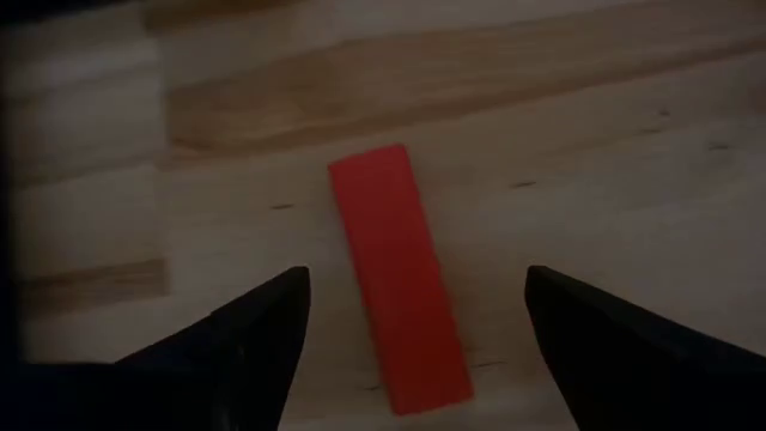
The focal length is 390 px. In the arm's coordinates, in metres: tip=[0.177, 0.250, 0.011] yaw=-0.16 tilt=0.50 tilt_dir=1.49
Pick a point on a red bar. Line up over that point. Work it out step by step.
Red bar: pixel (397, 275)
Going straight down, the gripper lands at: (420, 286)
Offset right in the picture: about -0.007 m
Offset up in the picture: about 0.003 m
Picture right, in the arm's axes = (cos(yaw), sin(yaw)) = (cos(-0.16), sin(-0.16)) = (0.987, -0.159)
Picture up, in the arm's axes = (-sin(yaw), cos(yaw)) = (0.159, 0.987)
Move = offset right * picture right + offset up * picture up = -0.007 * (0.987, -0.159) + 0.003 * (0.159, 0.987) = (-0.006, 0.004) m
New position = tip + move = (0.177, 0.250) + (-0.006, 0.004) = (0.171, 0.254) m
Distance to move = sqrt((-0.006)^2 + 0.004^2) = 0.007 m
Lined up before the move (within 0.02 m)? 0.007 < 0.02, so yes
